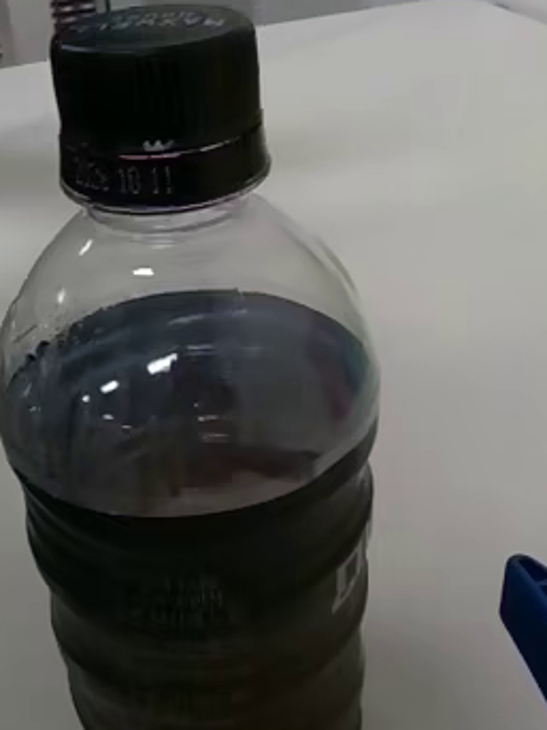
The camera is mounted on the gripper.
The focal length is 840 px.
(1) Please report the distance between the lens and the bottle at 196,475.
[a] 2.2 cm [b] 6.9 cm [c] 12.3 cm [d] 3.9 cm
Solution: c
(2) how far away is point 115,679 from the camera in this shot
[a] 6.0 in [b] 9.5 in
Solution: a
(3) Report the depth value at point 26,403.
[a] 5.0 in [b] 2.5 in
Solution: a
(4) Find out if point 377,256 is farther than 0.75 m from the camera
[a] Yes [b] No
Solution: b
